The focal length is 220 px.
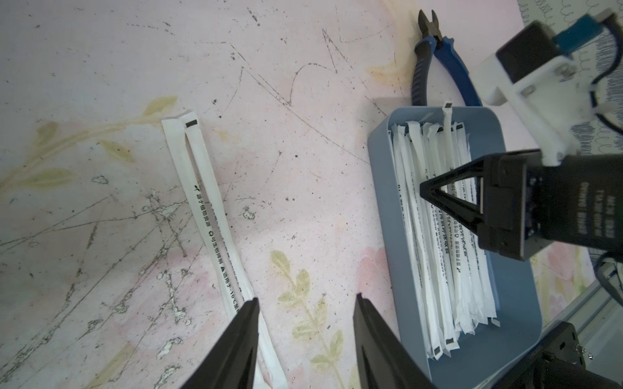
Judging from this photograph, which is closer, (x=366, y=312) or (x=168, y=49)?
(x=366, y=312)

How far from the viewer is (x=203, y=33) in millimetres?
203

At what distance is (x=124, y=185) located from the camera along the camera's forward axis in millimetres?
169

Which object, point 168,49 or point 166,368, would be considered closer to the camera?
point 166,368

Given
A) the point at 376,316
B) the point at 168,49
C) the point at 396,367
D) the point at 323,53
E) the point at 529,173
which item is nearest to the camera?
the point at 396,367

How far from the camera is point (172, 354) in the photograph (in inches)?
6.55

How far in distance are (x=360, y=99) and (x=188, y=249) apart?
229 millimetres

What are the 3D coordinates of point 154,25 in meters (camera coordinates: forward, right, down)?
(0.189, -0.133, -0.135)

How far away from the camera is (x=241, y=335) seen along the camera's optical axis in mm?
74

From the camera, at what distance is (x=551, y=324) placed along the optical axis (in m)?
0.331

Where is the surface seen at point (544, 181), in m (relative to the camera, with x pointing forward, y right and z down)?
(0.158, 0.172, -0.006)

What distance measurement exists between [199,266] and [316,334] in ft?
0.403

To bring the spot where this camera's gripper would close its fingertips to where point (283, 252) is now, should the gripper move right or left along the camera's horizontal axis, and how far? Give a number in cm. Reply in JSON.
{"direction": "left", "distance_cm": 2.3}

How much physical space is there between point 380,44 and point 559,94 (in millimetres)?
192

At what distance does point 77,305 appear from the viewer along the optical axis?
15.1 cm

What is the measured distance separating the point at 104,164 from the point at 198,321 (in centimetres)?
13.5

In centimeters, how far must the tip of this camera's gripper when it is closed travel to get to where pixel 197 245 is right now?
12.6

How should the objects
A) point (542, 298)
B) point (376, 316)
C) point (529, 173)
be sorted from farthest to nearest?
point (542, 298)
point (529, 173)
point (376, 316)

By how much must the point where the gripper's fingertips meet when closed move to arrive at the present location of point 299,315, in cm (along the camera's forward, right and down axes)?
(10.8, -0.7, 5.9)

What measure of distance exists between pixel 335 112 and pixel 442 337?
0.267 meters

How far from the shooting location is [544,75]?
14.7cm

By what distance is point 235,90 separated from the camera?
0.207 m

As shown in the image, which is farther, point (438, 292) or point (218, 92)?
point (438, 292)

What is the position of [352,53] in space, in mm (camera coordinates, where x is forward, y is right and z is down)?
(261, 53, -154)

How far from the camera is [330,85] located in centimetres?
24.5

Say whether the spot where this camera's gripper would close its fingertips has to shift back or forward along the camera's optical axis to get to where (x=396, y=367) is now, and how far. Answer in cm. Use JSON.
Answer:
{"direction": "back", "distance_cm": 3.5}

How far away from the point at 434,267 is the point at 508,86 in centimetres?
18.0
